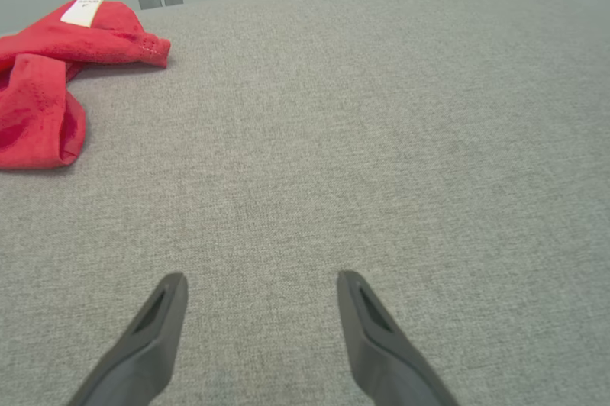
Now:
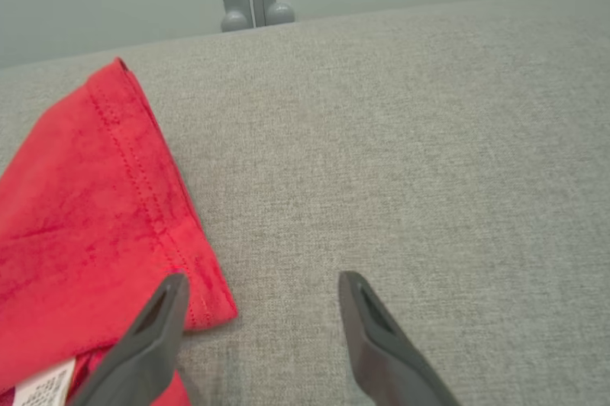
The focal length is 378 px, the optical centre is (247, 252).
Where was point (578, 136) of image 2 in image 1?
[329, 20]
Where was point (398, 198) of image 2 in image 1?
[213, 48]
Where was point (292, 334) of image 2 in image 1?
[135, 101]
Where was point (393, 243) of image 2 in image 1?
[205, 64]
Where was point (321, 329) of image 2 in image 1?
[153, 97]
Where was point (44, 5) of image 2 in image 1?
out of view
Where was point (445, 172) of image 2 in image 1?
[245, 38]
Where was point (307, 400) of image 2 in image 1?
[138, 122]
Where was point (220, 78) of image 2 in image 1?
hidden
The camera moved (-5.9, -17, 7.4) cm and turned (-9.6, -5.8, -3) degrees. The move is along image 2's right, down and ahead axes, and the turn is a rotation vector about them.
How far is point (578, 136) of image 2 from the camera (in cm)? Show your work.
Match in image 1: (329, 20)
Lens distortion: too large to triangulate
Depth by eye ~ 18.1 cm
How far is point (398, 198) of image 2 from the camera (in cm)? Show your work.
Match in image 1: (213, 48)
Lens distortion: small
Corrected for the turn = (213, 48) rotated by (9.6, 5.8, 3) degrees = (263, -43)
Parallax in y = -43 - 198 = -241 px
Pixels from centre = -43 - 252 = -295 px
Depth = (focal length * move down - pixels from centre * move ahead) / parallax = (378 * (-17) - (-295) * 7.4) / (-241) = (-6426 - (-2183)) / (-241) = -4243 / (-241) = 17.6 cm
